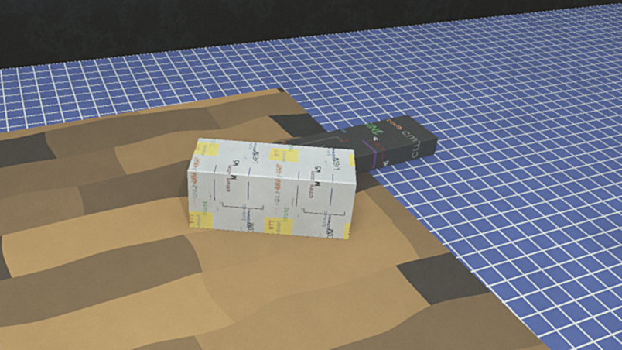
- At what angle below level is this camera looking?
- approximately 34 degrees
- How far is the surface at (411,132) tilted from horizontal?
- approximately 0 degrees
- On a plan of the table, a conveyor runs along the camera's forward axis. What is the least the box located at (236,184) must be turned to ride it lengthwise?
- approximately 88 degrees
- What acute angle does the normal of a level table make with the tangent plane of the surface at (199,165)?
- approximately 90 degrees
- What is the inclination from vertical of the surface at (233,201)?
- approximately 0 degrees
